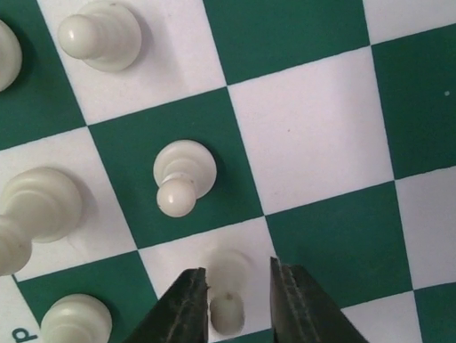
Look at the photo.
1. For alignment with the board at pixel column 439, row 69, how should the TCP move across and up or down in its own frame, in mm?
The in-plane displacement from the gripper axis to the board at pixel column 439, row 69 amounts to 48 millimeters right and 49 millimeters up.
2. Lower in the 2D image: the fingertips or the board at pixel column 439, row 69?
The fingertips are lower in the 2D image.
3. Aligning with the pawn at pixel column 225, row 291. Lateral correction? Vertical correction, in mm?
The move is 5 millimeters left and 1 millimeter down.
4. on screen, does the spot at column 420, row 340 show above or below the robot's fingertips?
The spot at column 420, row 340 appears below the robot's fingertips in the photo.
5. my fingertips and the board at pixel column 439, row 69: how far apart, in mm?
approx 73 millimeters
